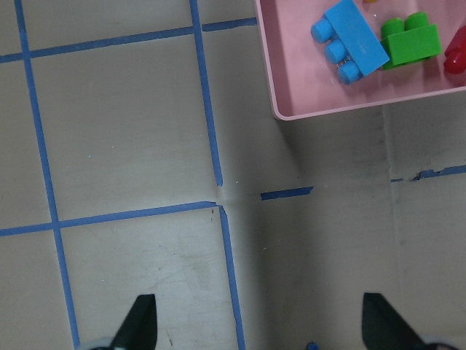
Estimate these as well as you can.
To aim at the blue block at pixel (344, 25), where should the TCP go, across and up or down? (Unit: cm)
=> right 12.2 cm; up 21.6 cm
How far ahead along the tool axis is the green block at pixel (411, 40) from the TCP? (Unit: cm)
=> approx. 29.1 cm
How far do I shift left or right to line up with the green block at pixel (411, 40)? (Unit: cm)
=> right 20.9 cm
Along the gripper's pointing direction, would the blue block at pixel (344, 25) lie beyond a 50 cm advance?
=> no
